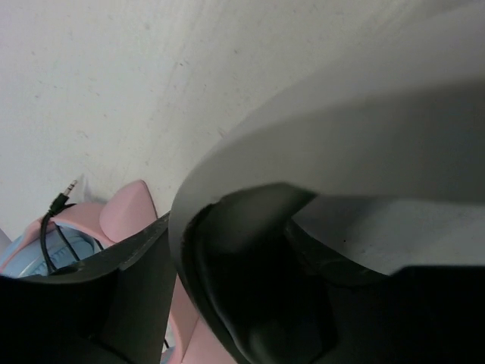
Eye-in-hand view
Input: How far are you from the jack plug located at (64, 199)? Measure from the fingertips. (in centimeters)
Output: about 16 cm
